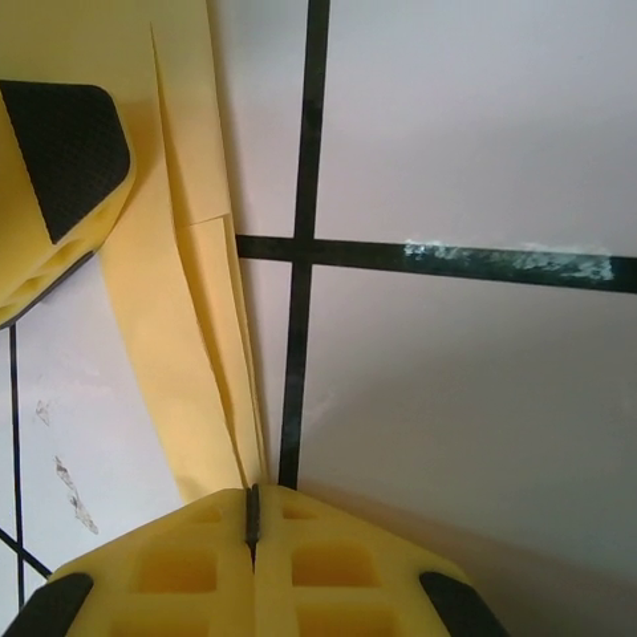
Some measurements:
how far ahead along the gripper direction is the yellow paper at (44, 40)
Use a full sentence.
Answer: Along the gripper's pointing direction, the yellow paper at (44, 40) lies ahead of the fingertips by 7.5 cm.
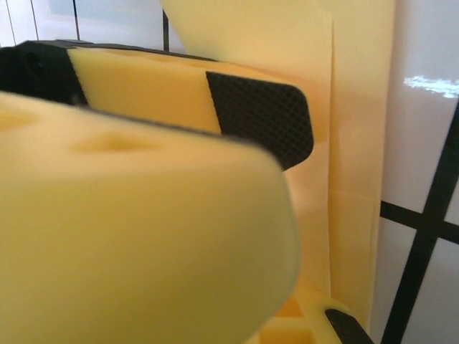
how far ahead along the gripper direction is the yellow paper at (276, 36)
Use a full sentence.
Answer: Along the gripper's pointing direction, the yellow paper at (276, 36) lies ahead of the fingertips by 1.5 cm.
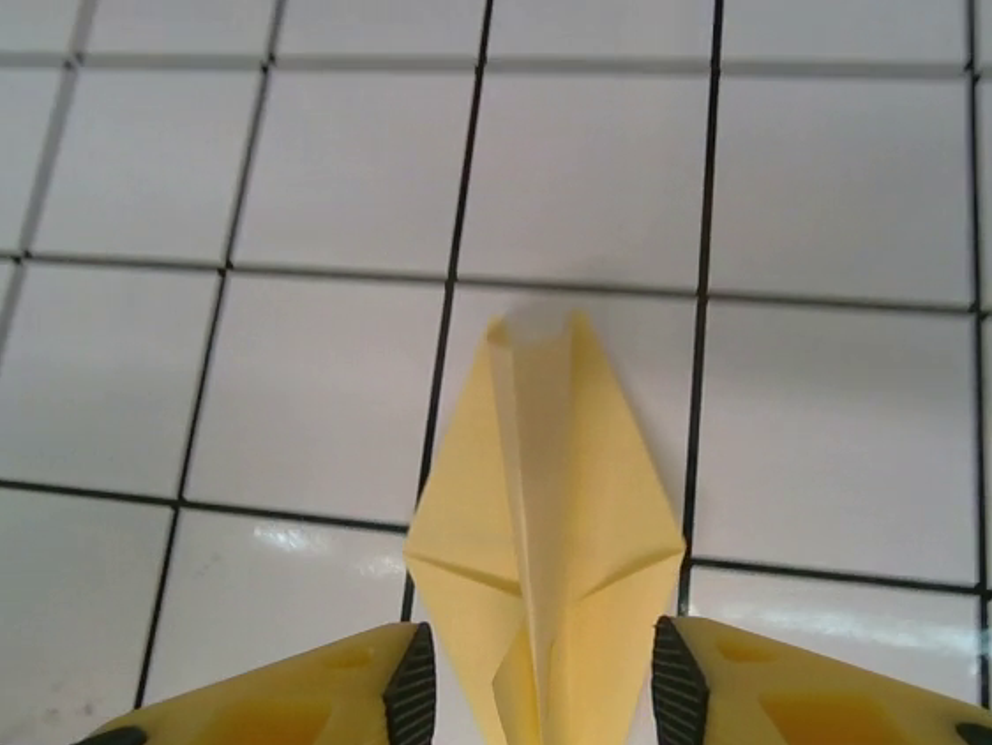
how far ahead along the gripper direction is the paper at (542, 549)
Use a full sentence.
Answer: Along the gripper's pointing direction, the paper lies ahead of the fingertips by 12.9 cm.
